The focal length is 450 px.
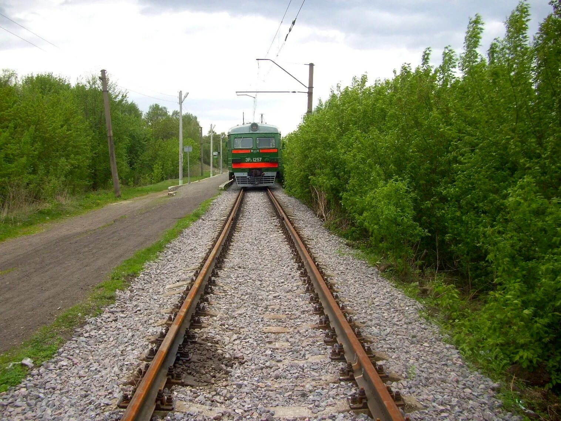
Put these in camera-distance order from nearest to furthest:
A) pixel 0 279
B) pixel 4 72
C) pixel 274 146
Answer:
pixel 0 279, pixel 274 146, pixel 4 72

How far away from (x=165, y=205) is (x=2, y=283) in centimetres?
1203

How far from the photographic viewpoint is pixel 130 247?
1000 centimetres

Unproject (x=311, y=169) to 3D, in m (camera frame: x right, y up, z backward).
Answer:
(1.05, 1.41, -15.32)

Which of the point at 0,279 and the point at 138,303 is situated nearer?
the point at 138,303

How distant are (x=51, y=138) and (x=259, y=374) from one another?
62.7ft

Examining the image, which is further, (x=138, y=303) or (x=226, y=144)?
(x=226, y=144)

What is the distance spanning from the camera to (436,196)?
23.5ft

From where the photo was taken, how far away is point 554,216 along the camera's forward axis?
3504 millimetres

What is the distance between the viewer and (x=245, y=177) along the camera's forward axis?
24.4 meters

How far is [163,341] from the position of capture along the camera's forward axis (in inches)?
164

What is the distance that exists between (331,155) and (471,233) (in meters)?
6.76

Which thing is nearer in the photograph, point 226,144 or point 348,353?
point 348,353

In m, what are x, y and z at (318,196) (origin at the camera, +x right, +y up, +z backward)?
(1.25, 0.46, -14.69)

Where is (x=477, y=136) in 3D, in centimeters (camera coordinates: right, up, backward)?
(240, 90, -544)

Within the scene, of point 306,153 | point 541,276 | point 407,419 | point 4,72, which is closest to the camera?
point 407,419

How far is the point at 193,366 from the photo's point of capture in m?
4.01

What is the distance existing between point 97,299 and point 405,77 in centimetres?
682

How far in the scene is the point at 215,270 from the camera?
721 centimetres

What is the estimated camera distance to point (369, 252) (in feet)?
29.9

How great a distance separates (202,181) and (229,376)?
1482 inches

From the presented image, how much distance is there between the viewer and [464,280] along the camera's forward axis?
709 cm

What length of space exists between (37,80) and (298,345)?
1621 inches
